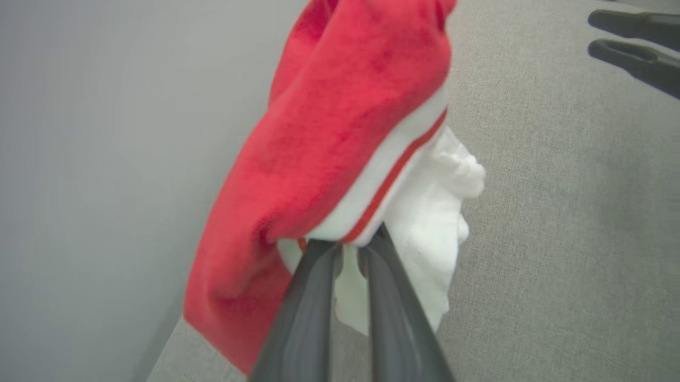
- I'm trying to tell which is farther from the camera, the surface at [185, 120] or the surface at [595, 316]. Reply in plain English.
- Farther: the surface at [185, 120]
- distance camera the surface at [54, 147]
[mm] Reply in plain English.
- I'd estimate 299 mm.
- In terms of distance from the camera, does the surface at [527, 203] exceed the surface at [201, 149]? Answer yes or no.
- No
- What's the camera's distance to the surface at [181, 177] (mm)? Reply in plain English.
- About 445 mm.
